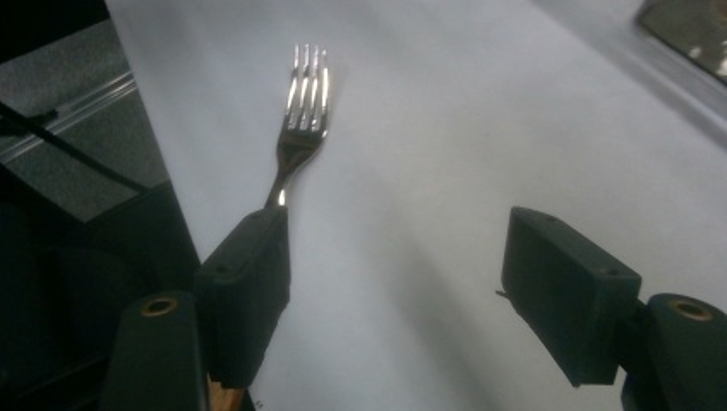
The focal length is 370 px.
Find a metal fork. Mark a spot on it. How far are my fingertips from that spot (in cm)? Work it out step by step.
Where the fingertips would meet: at (392, 227), depth ~ 11.2 cm
Metal fork: at (304, 131), depth ~ 18.6 cm
Ahead = object depth - fingertip depth = 18.6 - 11.2 = 7.4 cm
Right of the fingertips ~ -3.8 cm
Down from the fingertips ~ -4.4 cm
Distance = sqrt(ahead**2 + right**2 + down**2) = sqrt(7.4**2 + (-3.8)**2 + (-4.4)**2) = 9.4 cm
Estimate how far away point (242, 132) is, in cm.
19.3
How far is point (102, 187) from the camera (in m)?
1.004
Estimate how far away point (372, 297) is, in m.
0.152
